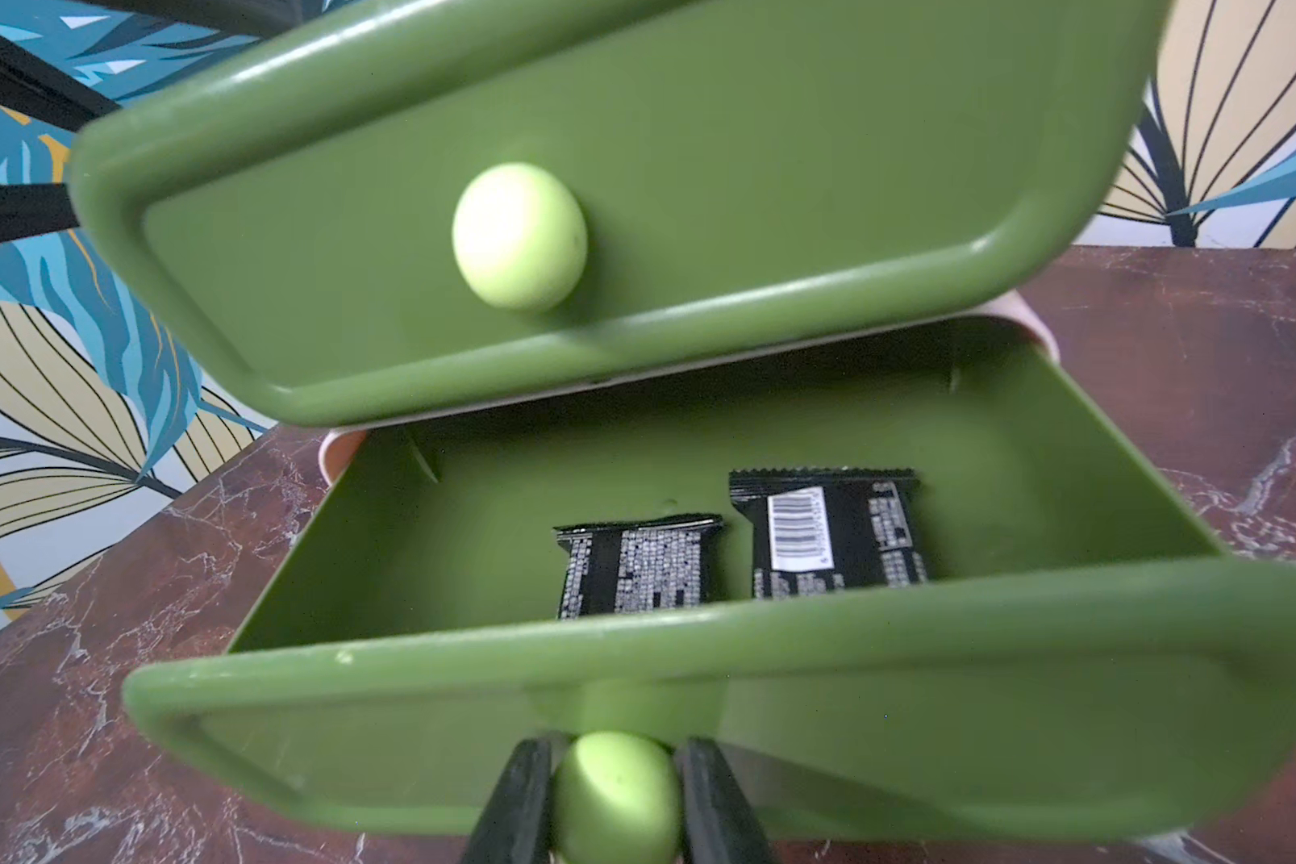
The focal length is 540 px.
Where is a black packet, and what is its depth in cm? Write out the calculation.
Location: (832, 517)
Opposite edges: (755, 535), (910, 521)
Apparent span = sqrt((910 - 755)**2 + (535 - 521)**2) = 156 px
Actual span ~ 3.9 cm
Depth = focal length * actual span / apparent span = 540 * 3.9 / 156 = 13.5 cm
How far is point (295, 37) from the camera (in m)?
0.093
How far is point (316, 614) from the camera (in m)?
0.151
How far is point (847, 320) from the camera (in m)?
0.108
